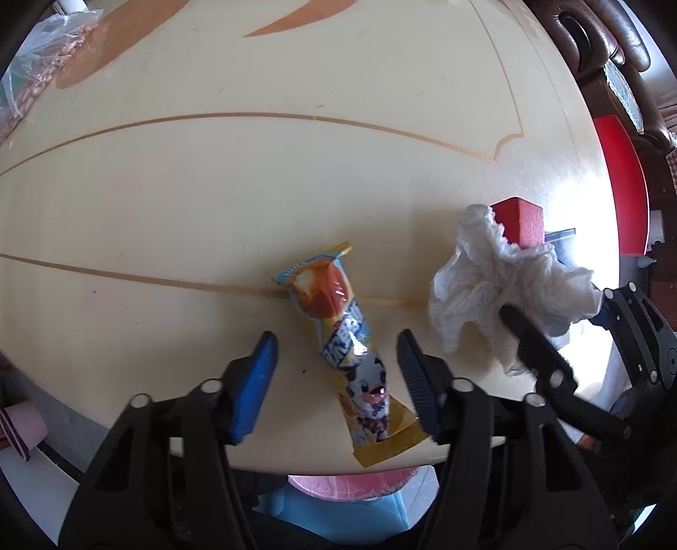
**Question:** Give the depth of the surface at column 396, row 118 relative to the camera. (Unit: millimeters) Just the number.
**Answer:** 138

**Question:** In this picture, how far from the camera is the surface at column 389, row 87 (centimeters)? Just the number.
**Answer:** 13.8

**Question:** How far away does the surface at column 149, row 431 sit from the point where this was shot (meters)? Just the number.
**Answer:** 0.049

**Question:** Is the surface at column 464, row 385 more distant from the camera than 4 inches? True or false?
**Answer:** False

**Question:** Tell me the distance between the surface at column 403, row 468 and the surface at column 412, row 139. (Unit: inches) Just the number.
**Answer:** 8.6

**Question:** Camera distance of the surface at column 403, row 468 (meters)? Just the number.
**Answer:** 0.140

